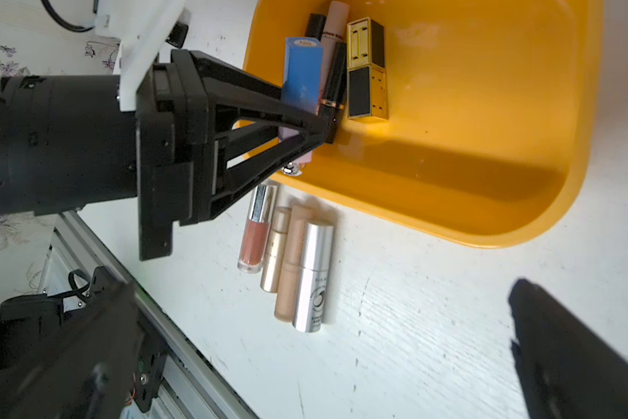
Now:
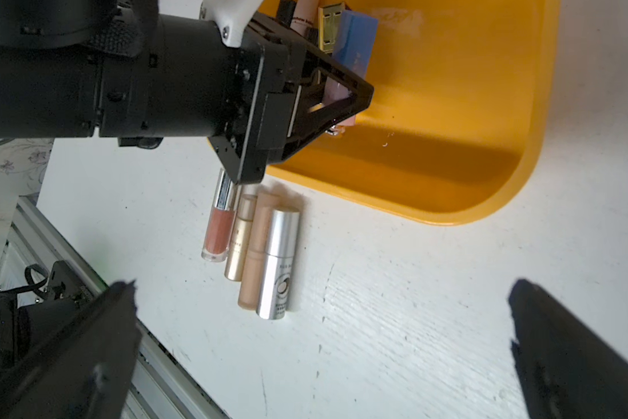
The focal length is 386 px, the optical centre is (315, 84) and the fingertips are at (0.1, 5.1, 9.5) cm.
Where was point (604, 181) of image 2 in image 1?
out of view
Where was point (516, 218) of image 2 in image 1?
[558, 237]
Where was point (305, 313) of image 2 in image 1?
[341, 326]
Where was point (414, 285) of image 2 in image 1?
[452, 302]
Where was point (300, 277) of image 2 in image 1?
[335, 290]
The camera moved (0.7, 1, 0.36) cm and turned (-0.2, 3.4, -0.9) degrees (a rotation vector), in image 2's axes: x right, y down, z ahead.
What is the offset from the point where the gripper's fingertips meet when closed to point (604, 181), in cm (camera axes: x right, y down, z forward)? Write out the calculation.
Match in image 1: out of view, so can't triangulate
Depth by eye ~ 20.3 cm
Right of the camera ~ 15.2 cm
Down from the camera ~ 4.7 cm
From the fingertips = (right, down, depth) - fingertips = (15.2, 4.7, 20.3) - (0.1, 5.1, 9.5) = (15.1, -0.4, 10.8) cm
Would the fingertips close on that exact spot? no
